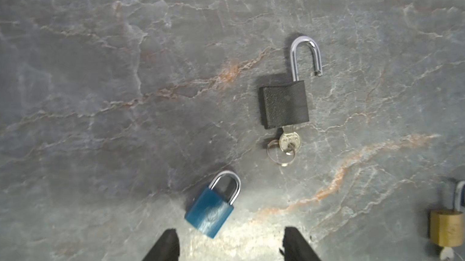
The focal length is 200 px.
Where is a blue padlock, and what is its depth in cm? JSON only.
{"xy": [208, 213], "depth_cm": 13.5}
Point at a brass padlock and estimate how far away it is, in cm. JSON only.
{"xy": [446, 219], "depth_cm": 16.4}
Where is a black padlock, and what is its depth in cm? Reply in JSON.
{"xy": [285, 105], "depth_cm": 13.9}
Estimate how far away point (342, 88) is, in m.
0.160
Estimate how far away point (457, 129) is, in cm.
17.6
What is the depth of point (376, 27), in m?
0.163
